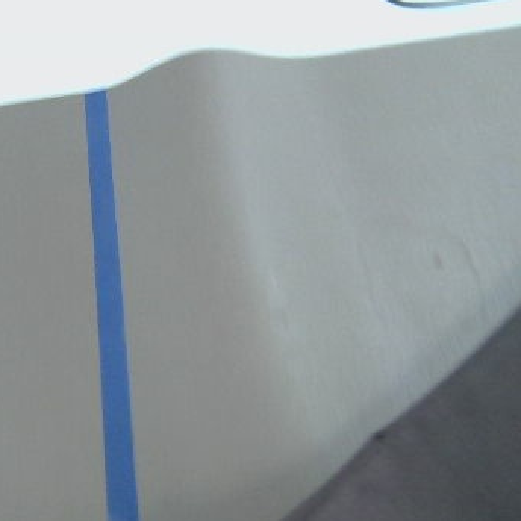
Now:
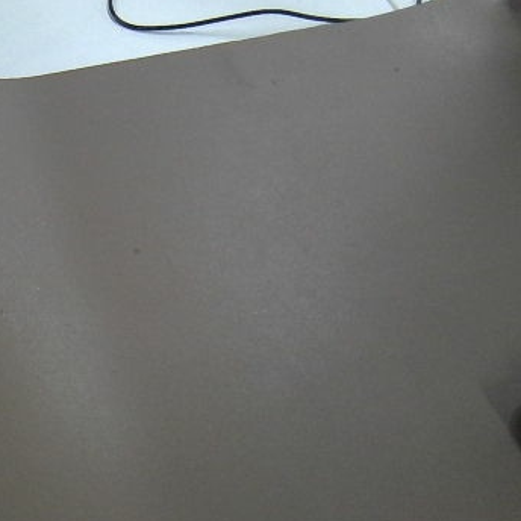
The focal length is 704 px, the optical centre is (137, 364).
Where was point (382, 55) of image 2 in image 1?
out of view
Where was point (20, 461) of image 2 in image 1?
[300, 491]
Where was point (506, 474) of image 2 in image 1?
out of view
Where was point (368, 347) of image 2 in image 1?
out of view
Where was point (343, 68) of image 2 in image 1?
out of view
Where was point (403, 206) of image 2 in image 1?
out of view
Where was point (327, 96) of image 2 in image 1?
out of view
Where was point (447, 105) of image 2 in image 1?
out of view
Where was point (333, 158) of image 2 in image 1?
out of view
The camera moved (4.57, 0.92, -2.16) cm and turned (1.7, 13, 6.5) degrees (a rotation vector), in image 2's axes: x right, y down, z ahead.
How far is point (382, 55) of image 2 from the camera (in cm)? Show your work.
Match in image 1: out of view, so can't triangulate
Depth by eye ≈ 36.0 cm
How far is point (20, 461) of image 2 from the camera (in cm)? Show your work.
Match in image 1: (300, 491)
Lens distortion: small
Without the rotation = (300, 491) rotated by (-1.7, -13, -6.5) degrees = (152, 499)
Disparity in x = 152 − 20 = 132 px
Pixels from centre = 152 − 137 = 15 px
Depth = (focal length × move right − pixels from centre × move ahead) / disparity = (704 × 4.57 − 15 × (-2.16)) / 132 = (3217.28 − (-32.4)) / 132 = 3249.68 / 132 = 24.6 cm
